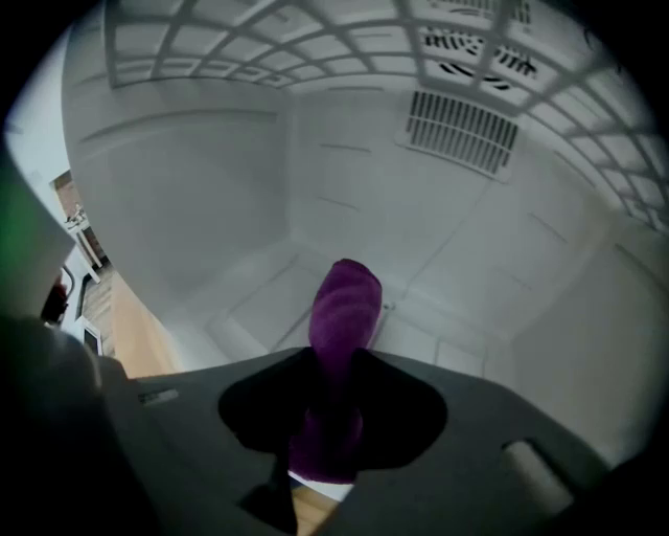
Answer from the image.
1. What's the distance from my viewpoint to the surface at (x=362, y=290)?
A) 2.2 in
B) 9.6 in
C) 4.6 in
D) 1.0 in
C
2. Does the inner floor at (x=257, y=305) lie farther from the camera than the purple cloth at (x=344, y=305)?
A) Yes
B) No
A
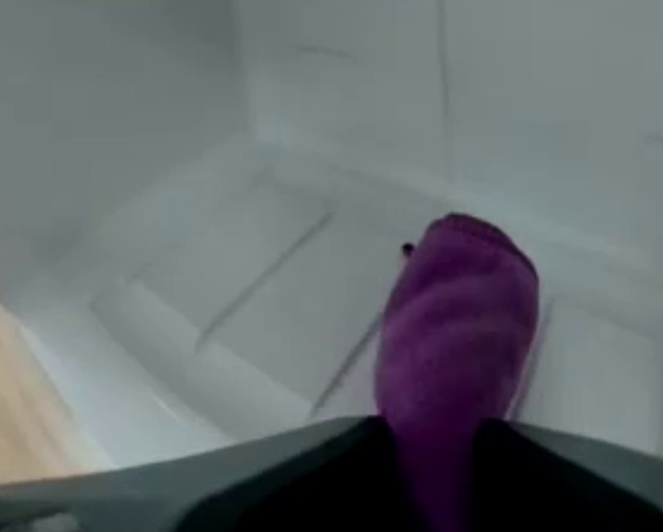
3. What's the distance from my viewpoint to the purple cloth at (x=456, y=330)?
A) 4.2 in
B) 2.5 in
A
